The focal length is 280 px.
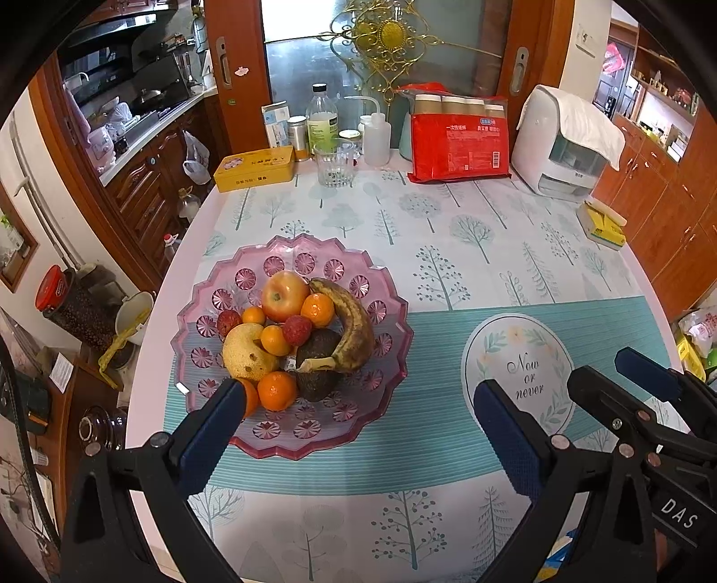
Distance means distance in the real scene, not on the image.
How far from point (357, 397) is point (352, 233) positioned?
0.29m

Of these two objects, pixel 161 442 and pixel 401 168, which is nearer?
pixel 161 442

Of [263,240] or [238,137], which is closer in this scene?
[263,240]

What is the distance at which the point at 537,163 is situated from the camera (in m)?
0.51

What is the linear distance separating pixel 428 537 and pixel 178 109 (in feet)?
7.11

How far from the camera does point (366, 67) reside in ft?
1.63

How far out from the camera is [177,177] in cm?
129.8

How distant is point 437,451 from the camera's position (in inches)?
10.79

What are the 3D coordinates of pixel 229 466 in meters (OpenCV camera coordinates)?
(-0.149, 0.190, 0.258)

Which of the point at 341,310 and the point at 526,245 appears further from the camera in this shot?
the point at 526,245

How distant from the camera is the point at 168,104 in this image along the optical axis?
1158 millimetres

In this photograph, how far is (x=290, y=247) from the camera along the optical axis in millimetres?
360

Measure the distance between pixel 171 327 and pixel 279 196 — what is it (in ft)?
1.10

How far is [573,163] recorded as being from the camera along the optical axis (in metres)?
0.47

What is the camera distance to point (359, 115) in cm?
58.0

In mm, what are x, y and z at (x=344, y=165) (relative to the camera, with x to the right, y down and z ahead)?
(-25, -283, 513)

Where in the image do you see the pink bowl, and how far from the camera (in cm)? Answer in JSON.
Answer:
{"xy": [386, 358], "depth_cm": 28.4}

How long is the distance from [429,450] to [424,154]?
0.53 m
